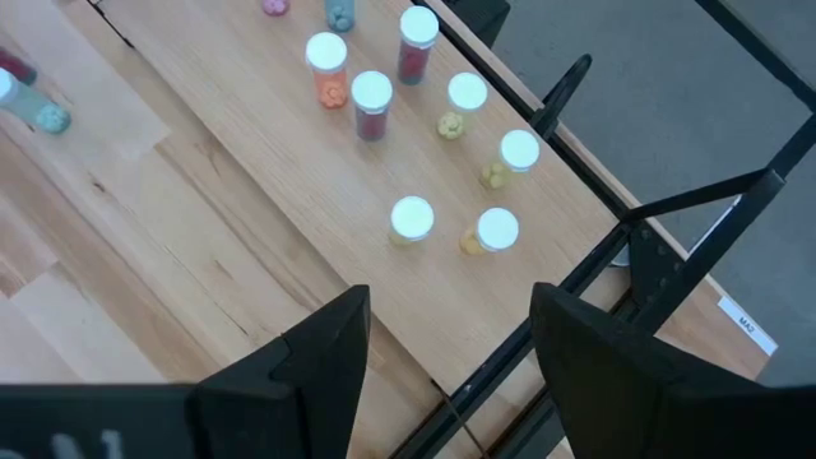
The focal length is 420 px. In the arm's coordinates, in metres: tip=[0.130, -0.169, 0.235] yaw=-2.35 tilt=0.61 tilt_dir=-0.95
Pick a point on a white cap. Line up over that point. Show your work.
White cap: pixel (497, 227)
Going straight down, the gripper lands at: (396, 321)
Offset right in the picture ≈ 0.058 m
Offset up in the picture ≈ 0.056 m
Picture right, in the arm's axes = (cos(yaw), sin(yaw)) = (cos(-2.35), sin(-2.35)) = (-0.703, -0.711)
Picture up, in the arm's axes = (-sin(yaw), cos(yaw)) = (0.711, -0.703)
Move = offset right * picture right + offset up * picture up = 0.058 * (-0.703, -0.711) + 0.056 * (0.711, -0.703) = (-0.001, -0.081) m
New position = tip + move = (0.130, -0.169) + (-0.001, -0.081) = (0.129, -0.250) m
Distance to move = sqrt((-0.001)^2 + (-0.081)^2) = 0.081 m
Lined up to begin with (within 0.02 m)? 0.081 >= 0.02, so no
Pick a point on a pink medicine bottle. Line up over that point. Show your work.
Pink medicine bottle: pixel (417, 21)
Going straight down, the gripper lands at: (396, 321)
Offset right in the picture ≈ 0.006 m
Offset up in the picture ≈ 0.194 m
Picture right, in the arm's axes = (cos(yaw), sin(yaw)) = (cos(-2.35), sin(-2.35)) = (-0.703, -0.711)
Picture up, in the arm's axes = (-sin(yaw), cos(yaw)) = (0.711, -0.703)
Move = offset right * picture right + offset up * picture up = 0.006 * (-0.703, -0.711) + 0.194 * (0.711, -0.703) = (0.134, -0.141) m
New position = tip + move = (0.130, -0.169) + (0.134, -0.141) = (0.264, -0.310) m
Distance to move = sqrt(0.134^2 + (-0.141)^2) = 0.195 m
Lined up to begin with (within 0.02 m)? 0.195 >= 0.02, so no
